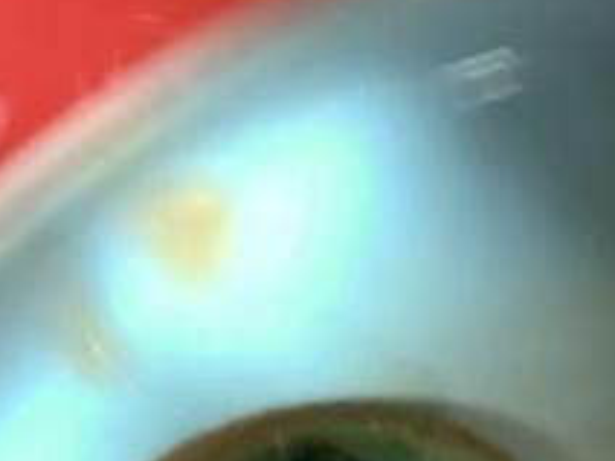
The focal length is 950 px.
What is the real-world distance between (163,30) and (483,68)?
0.029 m

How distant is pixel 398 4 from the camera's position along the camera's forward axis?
0.085 meters

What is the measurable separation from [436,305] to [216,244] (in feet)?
0.074

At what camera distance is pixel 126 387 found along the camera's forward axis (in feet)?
0.295

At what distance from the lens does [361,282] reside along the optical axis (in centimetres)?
9.1

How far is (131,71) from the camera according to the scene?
8.3cm

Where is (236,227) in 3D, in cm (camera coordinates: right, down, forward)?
(-0.6, 0.0, 8.8)

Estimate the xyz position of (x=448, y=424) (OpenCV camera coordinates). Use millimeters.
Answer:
(15, 20, 97)

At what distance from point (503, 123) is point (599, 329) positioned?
0.025m

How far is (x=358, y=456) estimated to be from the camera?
0.094 m

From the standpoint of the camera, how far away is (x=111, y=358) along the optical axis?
0.089 metres

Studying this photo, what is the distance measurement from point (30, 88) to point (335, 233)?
1.16 inches

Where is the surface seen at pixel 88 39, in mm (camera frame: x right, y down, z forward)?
(-18, -16, 82)

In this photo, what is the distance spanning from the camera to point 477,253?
92 mm

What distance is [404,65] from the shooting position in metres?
0.086

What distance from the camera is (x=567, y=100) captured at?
0.294 feet

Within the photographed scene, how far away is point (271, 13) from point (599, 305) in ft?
0.146
